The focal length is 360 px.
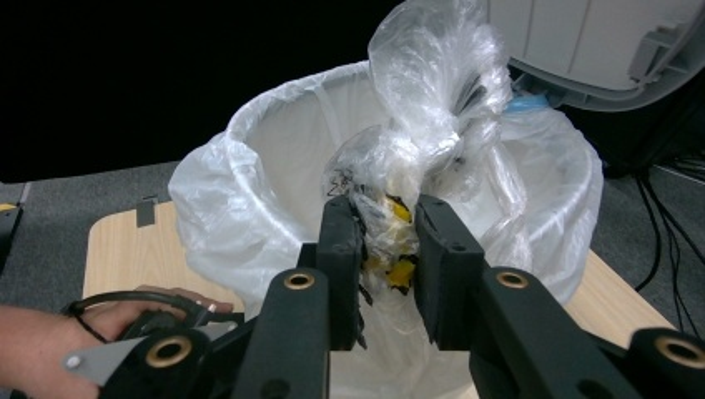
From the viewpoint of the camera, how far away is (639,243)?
1315 mm

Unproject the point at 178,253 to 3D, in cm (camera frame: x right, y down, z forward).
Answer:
(-20.7, 6.4, 43.2)

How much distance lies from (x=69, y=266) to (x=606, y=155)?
2.03m

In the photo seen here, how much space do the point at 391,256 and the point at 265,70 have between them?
1087mm

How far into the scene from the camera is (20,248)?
1.12m

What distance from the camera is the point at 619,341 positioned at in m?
0.38

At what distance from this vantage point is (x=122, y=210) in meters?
1.26

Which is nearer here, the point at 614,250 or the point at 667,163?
the point at 614,250

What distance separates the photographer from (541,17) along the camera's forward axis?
215 millimetres

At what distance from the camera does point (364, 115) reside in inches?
12.21

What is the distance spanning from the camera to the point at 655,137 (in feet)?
4.49

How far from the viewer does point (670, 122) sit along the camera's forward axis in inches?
51.94

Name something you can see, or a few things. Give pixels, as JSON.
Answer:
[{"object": "crumpled clear plastic bag", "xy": [431, 125]}]

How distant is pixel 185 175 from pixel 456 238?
18.1 centimetres

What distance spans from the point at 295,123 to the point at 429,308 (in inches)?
8.28

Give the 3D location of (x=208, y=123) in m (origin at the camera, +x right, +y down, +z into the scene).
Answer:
(-0.451, -0.242, 1.141)

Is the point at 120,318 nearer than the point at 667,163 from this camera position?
Yes
